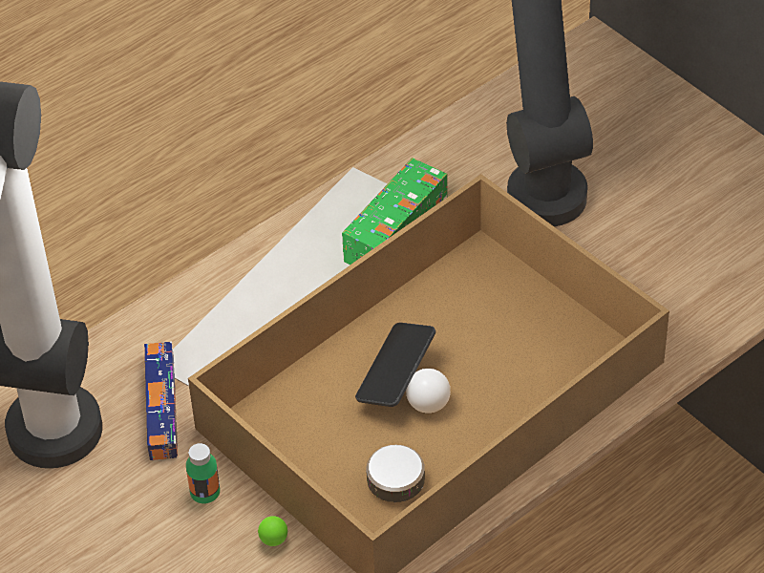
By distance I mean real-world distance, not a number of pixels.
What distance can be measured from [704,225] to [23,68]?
81.61 inches

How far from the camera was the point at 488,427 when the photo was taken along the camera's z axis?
329.1 centimetres

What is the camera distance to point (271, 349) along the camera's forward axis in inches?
130.65

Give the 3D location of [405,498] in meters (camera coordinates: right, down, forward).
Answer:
(0.034, 0.307, 3.194)

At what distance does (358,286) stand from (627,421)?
462mm

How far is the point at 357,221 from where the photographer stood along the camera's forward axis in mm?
3485

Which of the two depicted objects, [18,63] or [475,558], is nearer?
[475,558]

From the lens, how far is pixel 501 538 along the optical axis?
13.668ft

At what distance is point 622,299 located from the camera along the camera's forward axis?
3.346 metres

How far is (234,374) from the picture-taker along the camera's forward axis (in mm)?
3286

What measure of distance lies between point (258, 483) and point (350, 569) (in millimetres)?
204

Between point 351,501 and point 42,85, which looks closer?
point 351,501

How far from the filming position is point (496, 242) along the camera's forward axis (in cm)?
354.1

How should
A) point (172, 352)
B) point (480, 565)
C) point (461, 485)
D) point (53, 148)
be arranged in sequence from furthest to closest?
point (53, 148) → point (480, 565) → point (172, 352) → point (461, 485)

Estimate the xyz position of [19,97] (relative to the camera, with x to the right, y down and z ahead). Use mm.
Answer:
(-456, -237, 2772)

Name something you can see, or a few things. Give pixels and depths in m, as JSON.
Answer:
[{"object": "bottle", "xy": [202, 475], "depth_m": 3.166}, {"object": "box", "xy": [160, 401], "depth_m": 3.295}]

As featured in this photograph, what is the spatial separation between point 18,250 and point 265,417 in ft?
1.767

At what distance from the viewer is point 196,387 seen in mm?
3212
